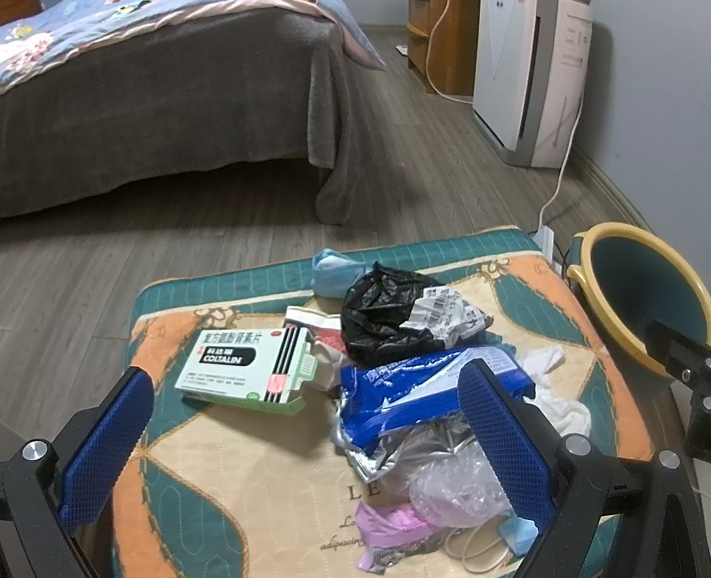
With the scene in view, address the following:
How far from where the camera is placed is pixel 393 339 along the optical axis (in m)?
0.325

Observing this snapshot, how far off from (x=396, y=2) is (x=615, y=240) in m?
3.100

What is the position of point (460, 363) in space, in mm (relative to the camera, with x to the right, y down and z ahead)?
(80, 56, 279)

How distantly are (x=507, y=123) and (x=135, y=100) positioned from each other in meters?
1.063

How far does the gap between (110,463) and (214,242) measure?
81.9cm

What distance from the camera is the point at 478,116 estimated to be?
1289 mm

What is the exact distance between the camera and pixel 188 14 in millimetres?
588

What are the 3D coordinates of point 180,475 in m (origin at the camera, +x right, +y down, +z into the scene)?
(-0.147, 0.167, 0.279)

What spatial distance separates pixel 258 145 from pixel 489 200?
61.6 centimetres

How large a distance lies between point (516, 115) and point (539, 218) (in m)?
0.340

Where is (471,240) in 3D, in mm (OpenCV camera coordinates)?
(149, -59, 469)

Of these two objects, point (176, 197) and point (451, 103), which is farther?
point (451, 103)

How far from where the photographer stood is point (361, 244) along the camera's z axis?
33.01 inches

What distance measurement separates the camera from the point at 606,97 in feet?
2.808

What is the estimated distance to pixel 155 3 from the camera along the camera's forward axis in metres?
0.627

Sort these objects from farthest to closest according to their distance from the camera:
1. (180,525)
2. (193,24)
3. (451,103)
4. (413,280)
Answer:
1. (451,103)
2. (193,24)
3. (413,280)
4. (180,525)

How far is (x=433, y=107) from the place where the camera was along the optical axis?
1.423 metres

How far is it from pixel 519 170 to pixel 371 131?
1.708ft

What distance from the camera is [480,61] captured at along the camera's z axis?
3.729 feet

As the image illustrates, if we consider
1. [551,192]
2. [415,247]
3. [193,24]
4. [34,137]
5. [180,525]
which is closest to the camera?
[180,525]

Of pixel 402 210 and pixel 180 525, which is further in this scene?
pixel 402 210

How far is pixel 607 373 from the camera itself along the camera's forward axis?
0.340 m

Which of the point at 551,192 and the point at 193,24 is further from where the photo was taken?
the point at 551,192
